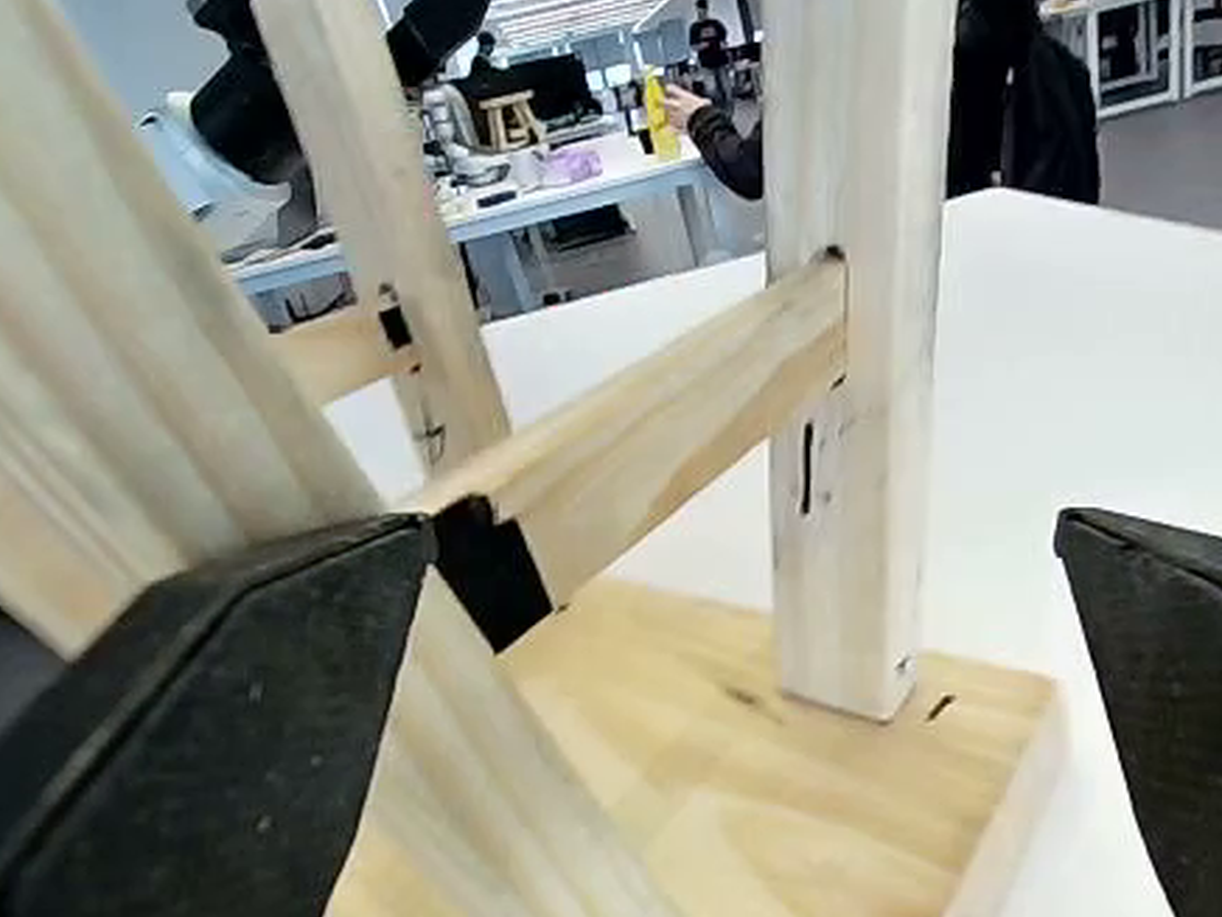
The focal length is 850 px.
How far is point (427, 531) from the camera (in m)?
0.092
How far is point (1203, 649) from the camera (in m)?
0.071
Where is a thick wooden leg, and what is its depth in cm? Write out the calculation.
Position in the image: (850, 194)
Opposite edges: (769, 245), (937, 245)
Apparent size = 937 - 769 = 168 px
Real size ≈ 3.8 cm
Depth = focal length * real size / apparent size = 850 * 3.8 / 168 = 19.2 cm
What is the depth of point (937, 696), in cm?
24.7
